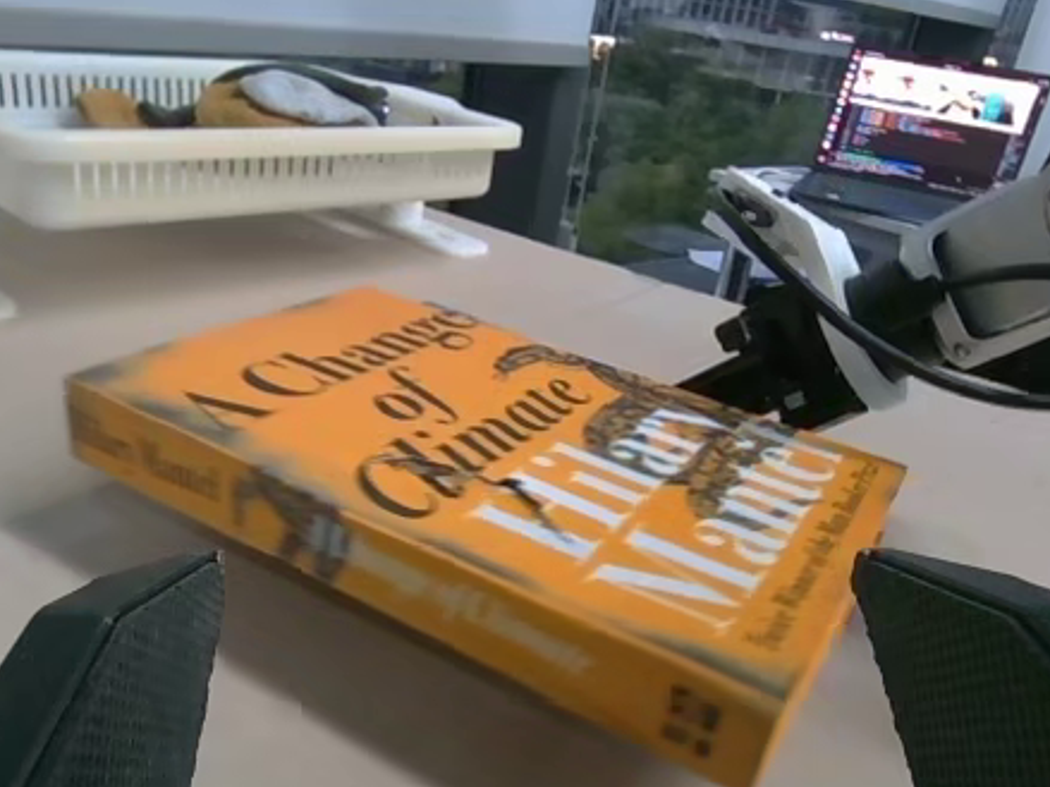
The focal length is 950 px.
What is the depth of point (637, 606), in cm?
23.2
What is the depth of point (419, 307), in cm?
40.5
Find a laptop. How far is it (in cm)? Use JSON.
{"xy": [933, 116], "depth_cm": 135.6}
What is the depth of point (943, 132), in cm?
135.9
